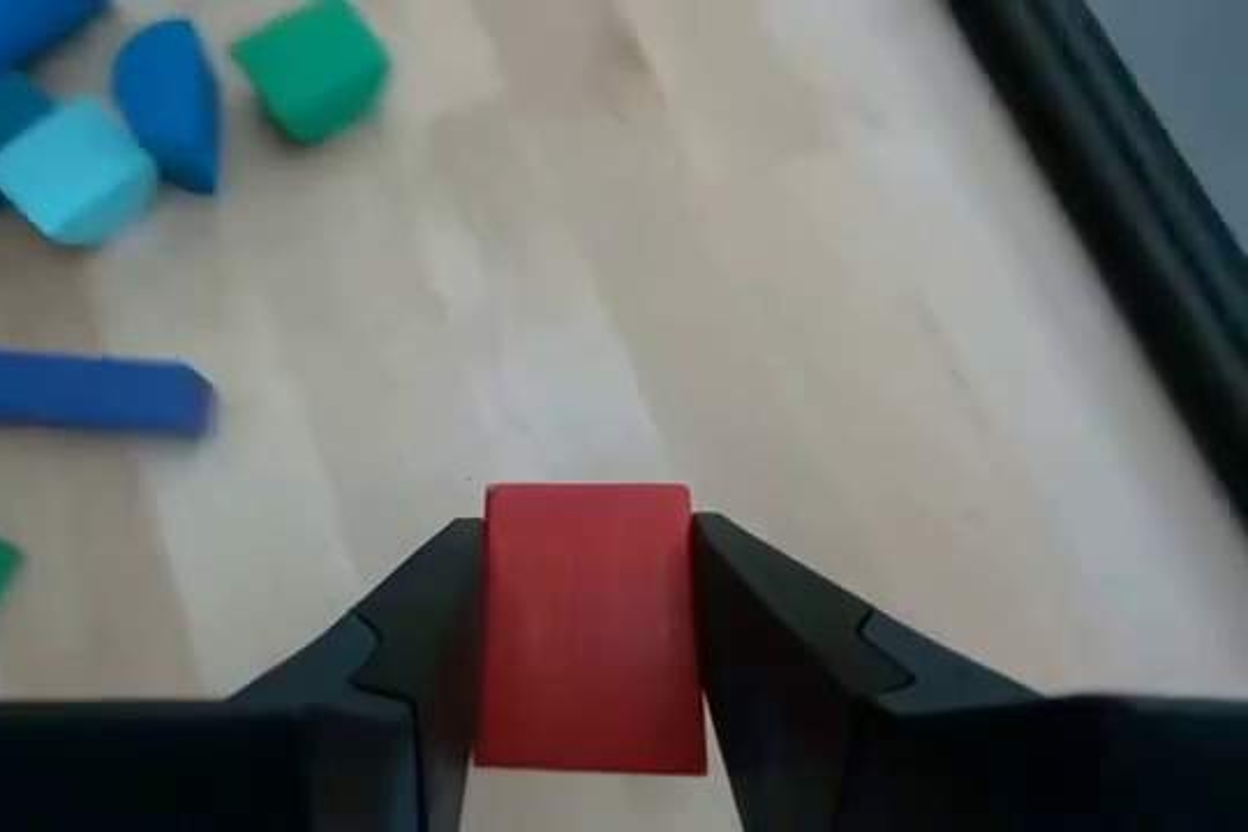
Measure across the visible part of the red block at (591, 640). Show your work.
Physical size ≈ 3.7 cm
Endpoints: (591, 486), (591, 770)
Size in pixels = 770 - 486 = 284 px
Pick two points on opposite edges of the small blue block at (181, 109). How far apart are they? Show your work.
Physical size ≈ 2.7 cm
Endpoints: (130, 128), (217, 96)
Size in pixels = √((217 - 130)² + (128 - 96)²) = 93 px
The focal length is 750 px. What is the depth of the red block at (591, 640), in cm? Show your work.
Distance = focal length × physical size / size in pixels = 750 × 3.7 / 284 = 9.8 cm
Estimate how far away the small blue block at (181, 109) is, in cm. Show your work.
Distance = focal length × physical size / size in pixels = 750 × 2.7 / 93 = 21.8 cm
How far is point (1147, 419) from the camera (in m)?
0.23
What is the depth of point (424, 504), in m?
0.21
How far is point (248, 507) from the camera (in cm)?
20.5
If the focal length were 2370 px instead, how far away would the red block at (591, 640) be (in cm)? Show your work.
Distance = focal length × physical size / size in pixels = 2370 × 3.7 / 284 = 30.9 cm
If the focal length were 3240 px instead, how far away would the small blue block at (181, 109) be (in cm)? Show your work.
Distance = focal length × physical size / size in pixels = 3240 × 2.7 / 93 = 94.1 cm
